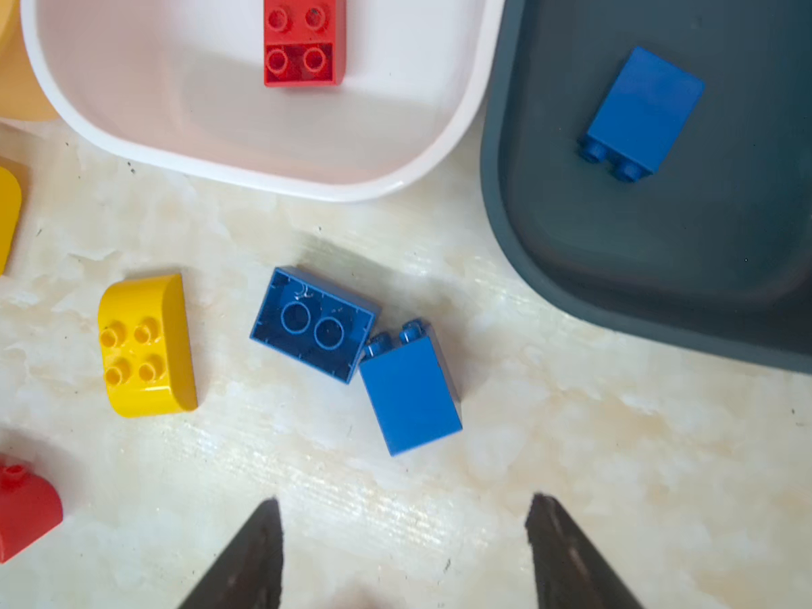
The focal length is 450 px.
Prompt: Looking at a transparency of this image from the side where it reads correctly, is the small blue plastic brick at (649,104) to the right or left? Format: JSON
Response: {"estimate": "right"}

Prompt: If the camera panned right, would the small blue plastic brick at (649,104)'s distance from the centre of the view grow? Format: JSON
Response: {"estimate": "no"}

